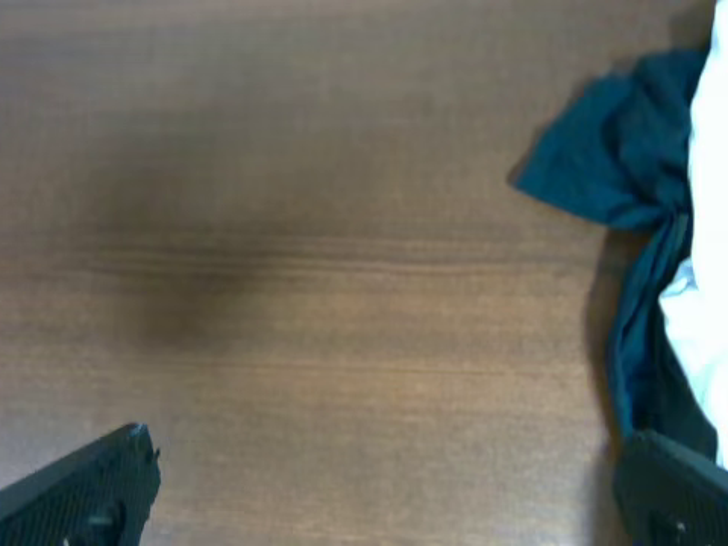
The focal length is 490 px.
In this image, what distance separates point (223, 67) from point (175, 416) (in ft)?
1.06

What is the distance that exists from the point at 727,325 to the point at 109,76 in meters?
0.56

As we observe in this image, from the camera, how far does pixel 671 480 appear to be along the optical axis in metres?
0.08

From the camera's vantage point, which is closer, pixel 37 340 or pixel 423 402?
pixel 423 402

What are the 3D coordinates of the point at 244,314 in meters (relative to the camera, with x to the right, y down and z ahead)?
(-0.090, 0.032, 0.381)

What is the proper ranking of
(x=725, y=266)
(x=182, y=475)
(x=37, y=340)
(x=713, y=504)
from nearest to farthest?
(x=713, y=504)
(x=725, y=266)
(x=182, y=475)
(x=37, y=340)

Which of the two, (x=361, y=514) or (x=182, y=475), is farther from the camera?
(x=182, y=475)

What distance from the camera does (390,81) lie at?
1.448 feet

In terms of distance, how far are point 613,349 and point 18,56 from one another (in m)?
0.62

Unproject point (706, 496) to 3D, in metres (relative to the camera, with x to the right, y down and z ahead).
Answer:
(0.049, 0.032, 0.068)

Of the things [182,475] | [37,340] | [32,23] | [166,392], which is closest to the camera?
[182,475]

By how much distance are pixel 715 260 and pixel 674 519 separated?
0.930 feet

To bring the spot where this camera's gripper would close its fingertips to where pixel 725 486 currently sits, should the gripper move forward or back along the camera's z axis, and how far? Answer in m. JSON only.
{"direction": "back", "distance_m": 0.029}

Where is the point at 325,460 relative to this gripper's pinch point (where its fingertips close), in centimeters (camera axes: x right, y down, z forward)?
(-3.0, 9.2, 24.0)

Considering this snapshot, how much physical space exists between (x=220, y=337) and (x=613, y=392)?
0.28m

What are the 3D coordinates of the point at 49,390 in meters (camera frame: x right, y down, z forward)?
(-0.240, 0.090, 0.384)

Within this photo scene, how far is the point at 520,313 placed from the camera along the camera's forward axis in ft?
1.15

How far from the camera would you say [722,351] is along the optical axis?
0.27 m

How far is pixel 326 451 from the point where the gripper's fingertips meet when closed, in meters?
0.26

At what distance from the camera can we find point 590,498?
0.989ft

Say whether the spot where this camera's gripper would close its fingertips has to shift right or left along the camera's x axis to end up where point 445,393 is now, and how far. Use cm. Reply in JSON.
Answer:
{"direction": "right", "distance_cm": 5.2}

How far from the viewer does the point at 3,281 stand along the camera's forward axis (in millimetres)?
426

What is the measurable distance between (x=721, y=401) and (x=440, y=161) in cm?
25.4

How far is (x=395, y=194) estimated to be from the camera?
399 millimetres

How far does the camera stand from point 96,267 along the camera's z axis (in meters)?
0.42

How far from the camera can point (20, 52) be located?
1.718 ft
